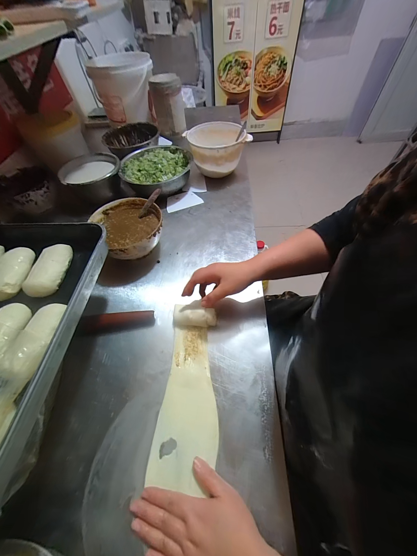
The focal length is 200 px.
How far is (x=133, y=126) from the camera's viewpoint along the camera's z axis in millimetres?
872

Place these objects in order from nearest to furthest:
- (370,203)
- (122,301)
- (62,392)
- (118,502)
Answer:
(370,203) < (118,502) < (62,392) < (122,301)

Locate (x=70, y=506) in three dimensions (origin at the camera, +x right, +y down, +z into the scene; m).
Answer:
(-0.196, 0.325, 0.288)

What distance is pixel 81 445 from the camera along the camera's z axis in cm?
31.9

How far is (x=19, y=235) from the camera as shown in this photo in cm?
43.2

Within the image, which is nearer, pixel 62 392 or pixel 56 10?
pixel 62 392

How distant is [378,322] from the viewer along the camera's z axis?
17.3cm

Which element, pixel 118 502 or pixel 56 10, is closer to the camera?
pixel 118 502

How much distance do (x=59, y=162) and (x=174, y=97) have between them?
1.760 ft

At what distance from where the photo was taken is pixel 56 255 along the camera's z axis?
0.371 metres

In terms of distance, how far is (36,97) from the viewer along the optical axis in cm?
82.6

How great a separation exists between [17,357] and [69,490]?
0.216m

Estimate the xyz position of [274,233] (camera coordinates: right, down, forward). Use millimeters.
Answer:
(567, -382, 1750)

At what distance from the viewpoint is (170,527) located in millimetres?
254

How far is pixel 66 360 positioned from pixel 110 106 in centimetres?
106.9

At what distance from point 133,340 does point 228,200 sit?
0.494 meters

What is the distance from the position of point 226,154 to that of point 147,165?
0.852 feet

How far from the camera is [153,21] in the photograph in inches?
62.17

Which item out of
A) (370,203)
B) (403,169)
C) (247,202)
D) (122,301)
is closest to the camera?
(403,169)

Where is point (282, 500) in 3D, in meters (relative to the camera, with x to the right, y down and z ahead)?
(0.101, 0.303, 0.276)

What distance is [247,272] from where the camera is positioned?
1.158 ft

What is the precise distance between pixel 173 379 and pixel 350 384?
27.6cm
